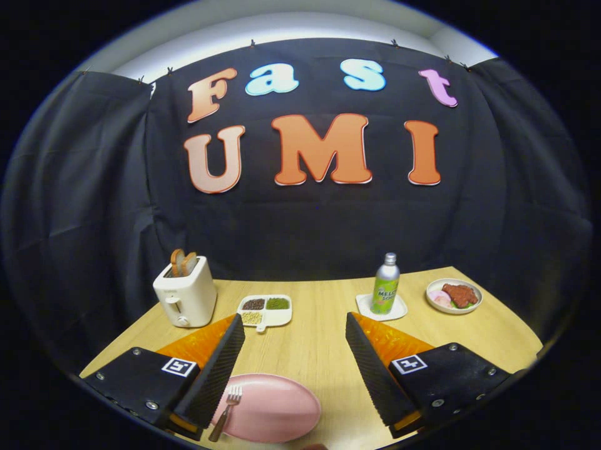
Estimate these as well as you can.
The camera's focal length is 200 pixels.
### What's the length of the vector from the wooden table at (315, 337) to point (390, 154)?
approx. 72.2cm

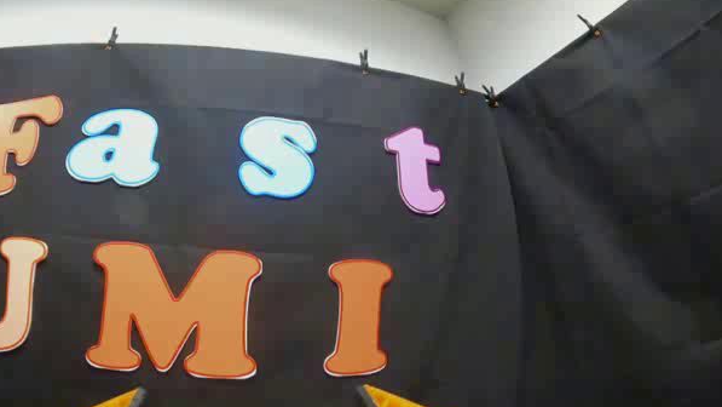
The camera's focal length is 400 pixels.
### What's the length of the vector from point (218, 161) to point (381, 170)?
approx. 41.1cm

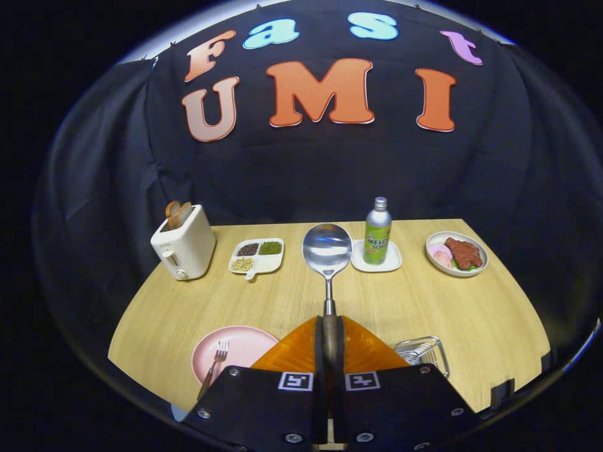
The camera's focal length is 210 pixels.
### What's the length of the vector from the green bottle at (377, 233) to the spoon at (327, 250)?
approx. 33.0cm

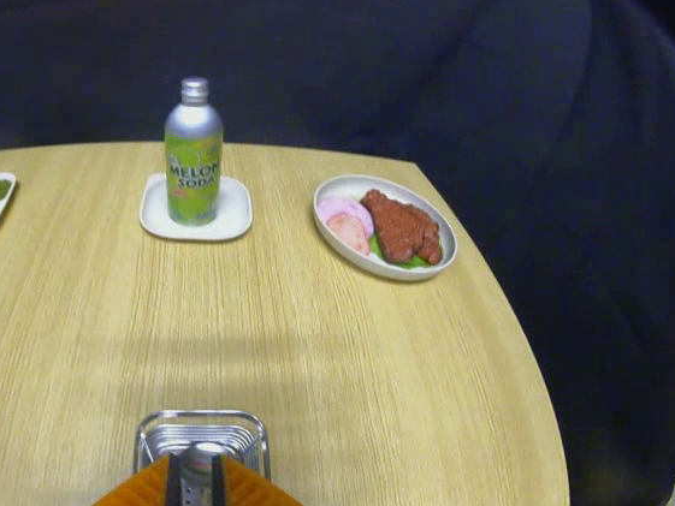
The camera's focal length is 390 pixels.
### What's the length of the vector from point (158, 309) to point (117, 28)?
approx. 53.8cm

